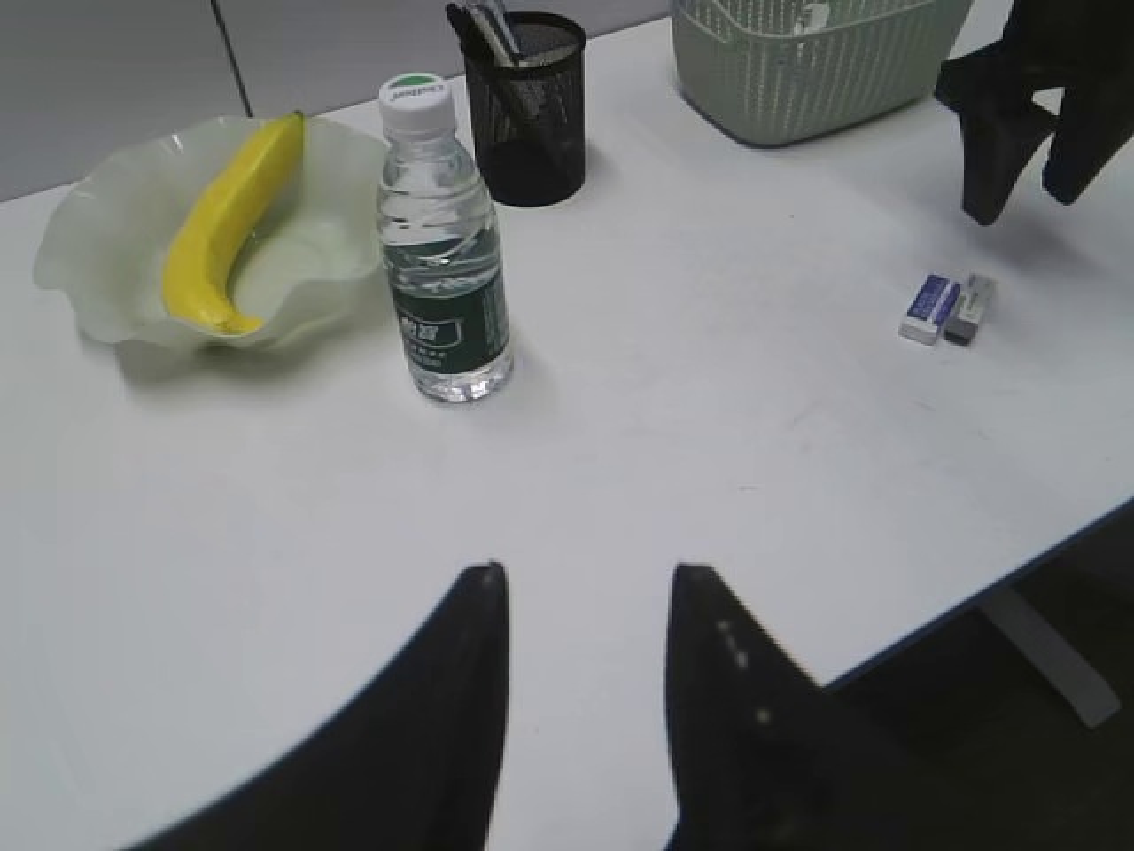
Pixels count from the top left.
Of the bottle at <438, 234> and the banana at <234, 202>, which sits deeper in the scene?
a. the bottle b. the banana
b
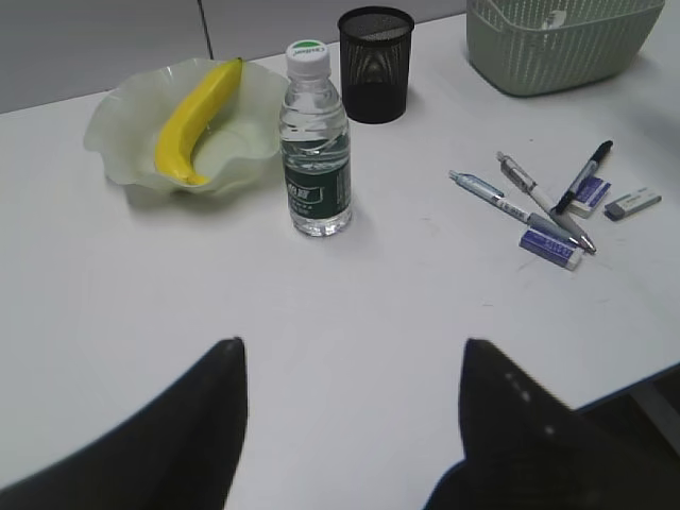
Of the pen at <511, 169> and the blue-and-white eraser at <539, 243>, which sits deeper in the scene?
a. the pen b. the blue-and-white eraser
a
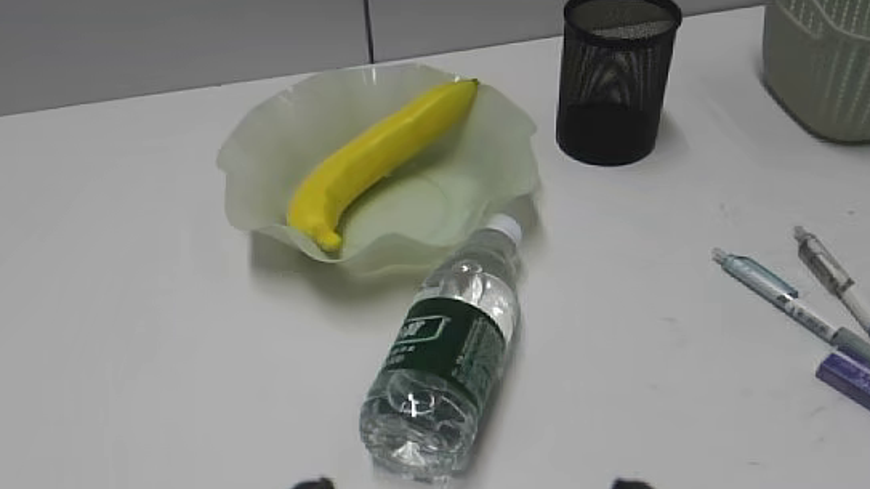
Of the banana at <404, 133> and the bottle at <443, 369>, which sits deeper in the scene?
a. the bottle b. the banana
b
